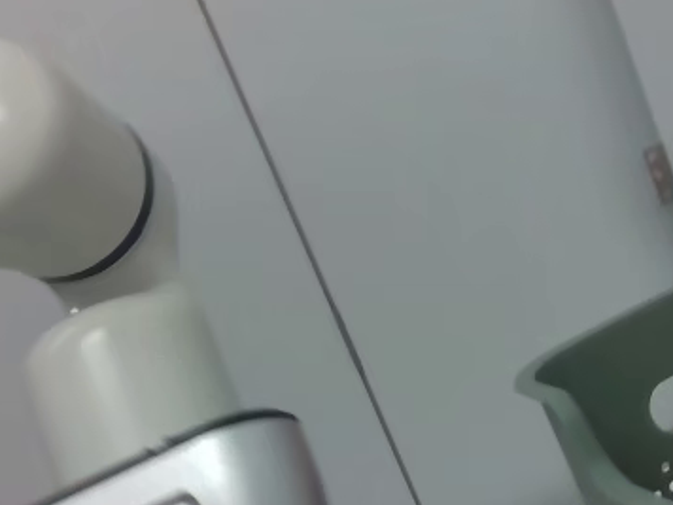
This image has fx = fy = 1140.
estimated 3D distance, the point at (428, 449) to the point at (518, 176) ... 8.0 inches
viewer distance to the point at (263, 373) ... 30.7 inches
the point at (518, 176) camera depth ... 31.7 inches
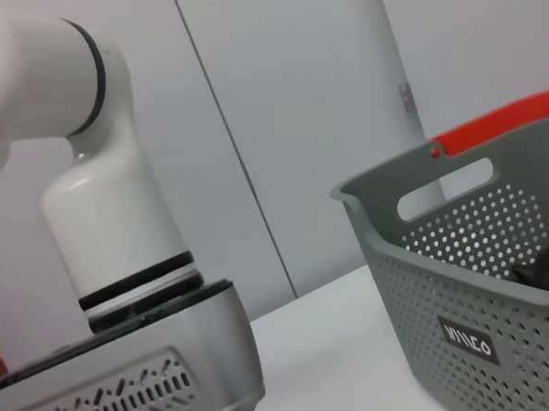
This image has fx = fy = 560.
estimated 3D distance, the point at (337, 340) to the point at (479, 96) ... 14.1 inches
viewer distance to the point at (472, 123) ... 21.1 inches
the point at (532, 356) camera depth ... 11.9 inches
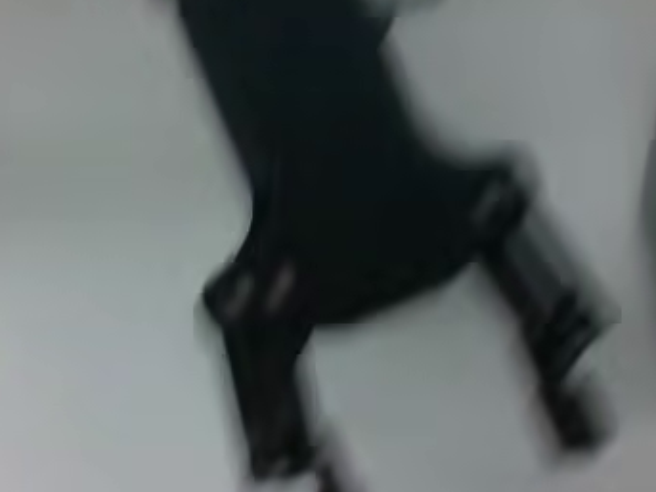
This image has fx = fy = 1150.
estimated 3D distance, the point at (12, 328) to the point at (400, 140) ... 9.2 inches
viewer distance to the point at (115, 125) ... 19.6 inches
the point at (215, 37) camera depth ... 9.8 inches
